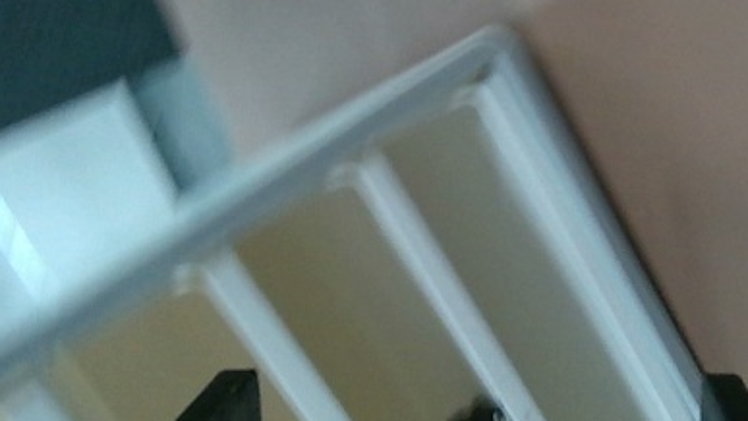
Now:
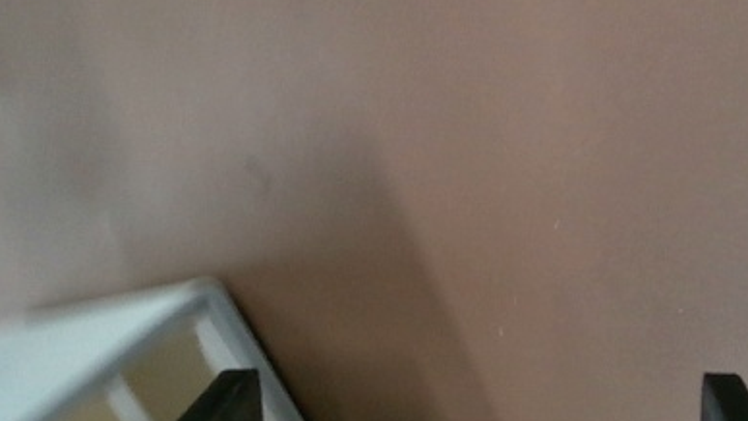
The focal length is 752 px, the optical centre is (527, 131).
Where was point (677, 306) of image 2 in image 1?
out of view
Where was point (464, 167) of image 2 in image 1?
out of view
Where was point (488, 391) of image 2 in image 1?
out of view
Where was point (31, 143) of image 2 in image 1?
out of view
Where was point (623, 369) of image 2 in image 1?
out of view
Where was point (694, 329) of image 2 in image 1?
out of view
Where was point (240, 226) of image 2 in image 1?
out of view
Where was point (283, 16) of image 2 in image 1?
out of view
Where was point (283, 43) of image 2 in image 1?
out of view
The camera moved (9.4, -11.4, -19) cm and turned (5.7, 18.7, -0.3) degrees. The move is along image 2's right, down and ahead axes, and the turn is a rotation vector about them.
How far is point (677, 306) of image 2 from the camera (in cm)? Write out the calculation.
In image 1: out of view, so can't triangulate
Depth by eye ≈ 34.3 cm
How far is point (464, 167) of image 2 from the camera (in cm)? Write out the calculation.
In image 1: out of view, so can't triangulate
Depth by eye ≈ 36.9 cm
